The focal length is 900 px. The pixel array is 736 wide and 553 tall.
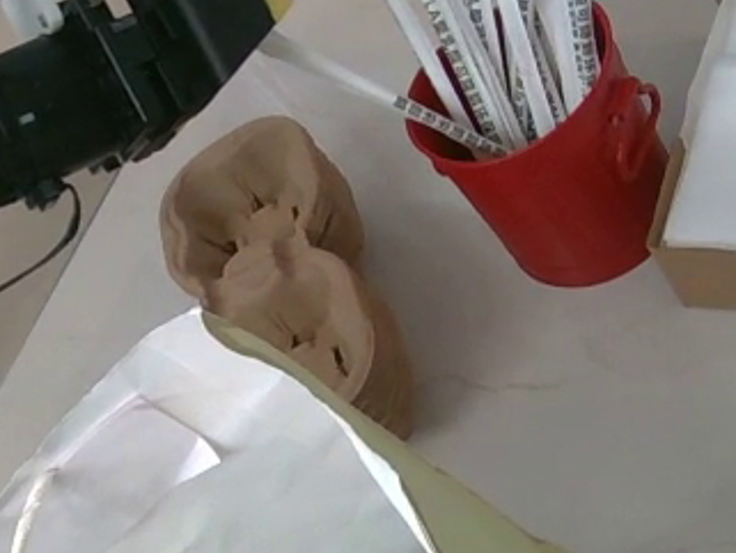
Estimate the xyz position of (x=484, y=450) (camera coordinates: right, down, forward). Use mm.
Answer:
(59, 89, 468)

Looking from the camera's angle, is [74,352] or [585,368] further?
[74,352]

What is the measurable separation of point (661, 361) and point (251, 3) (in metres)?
0.249

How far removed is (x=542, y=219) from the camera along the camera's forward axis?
0.443 meters

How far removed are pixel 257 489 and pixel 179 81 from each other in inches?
6.36

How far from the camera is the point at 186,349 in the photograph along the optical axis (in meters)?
0.231

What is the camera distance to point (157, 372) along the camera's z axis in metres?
0.234

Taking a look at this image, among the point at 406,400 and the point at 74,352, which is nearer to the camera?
the point at 406,400

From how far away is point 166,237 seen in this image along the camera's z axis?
21.05 inches

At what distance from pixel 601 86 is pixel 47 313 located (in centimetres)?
52.5

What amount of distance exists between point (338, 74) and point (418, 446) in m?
0.198

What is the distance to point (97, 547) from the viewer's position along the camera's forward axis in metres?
0.260

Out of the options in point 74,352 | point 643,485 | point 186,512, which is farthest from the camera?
point 74,352

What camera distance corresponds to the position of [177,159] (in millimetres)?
756

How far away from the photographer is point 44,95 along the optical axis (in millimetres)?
327

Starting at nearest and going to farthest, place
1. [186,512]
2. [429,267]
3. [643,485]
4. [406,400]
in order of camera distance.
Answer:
[186,512] < [643,485] < [406,400] < [429,267]

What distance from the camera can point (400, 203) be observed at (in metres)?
0.590

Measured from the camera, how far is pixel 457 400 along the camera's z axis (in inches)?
19.39

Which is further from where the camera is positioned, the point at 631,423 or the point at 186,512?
the point at 631,423

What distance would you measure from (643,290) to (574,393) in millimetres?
61

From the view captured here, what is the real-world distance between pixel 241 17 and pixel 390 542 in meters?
0.209

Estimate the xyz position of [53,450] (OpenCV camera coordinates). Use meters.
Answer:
(-0.086, 0.047, 0.235)

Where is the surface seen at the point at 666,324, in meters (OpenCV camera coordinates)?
(0.140, 0.024, 0.455)
